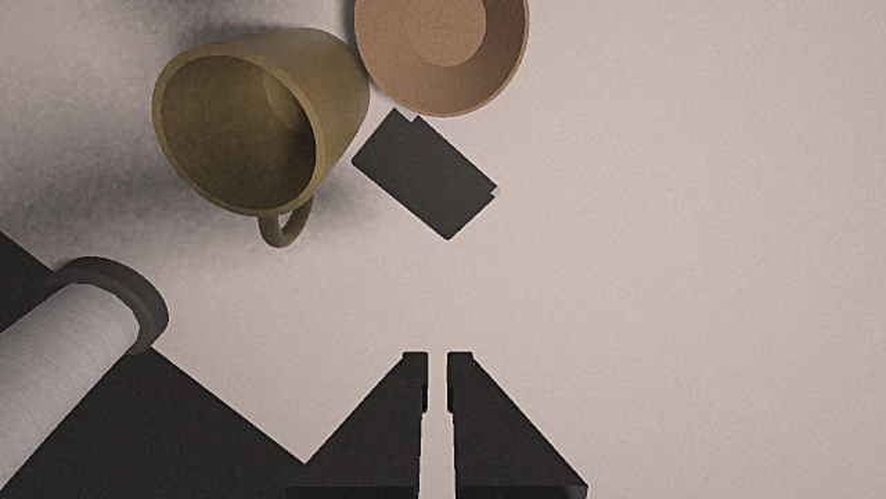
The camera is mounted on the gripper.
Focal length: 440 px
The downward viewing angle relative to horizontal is 58°.
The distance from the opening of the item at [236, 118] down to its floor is 9.2 cm.
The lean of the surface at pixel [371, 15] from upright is 31°.
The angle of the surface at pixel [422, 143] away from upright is 90°.
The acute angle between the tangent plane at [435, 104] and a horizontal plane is 59°.
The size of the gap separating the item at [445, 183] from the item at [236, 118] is 0.8 cm.
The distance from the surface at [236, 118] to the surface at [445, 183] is 12.7 cm.
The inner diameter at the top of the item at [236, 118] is 6.5 cm.
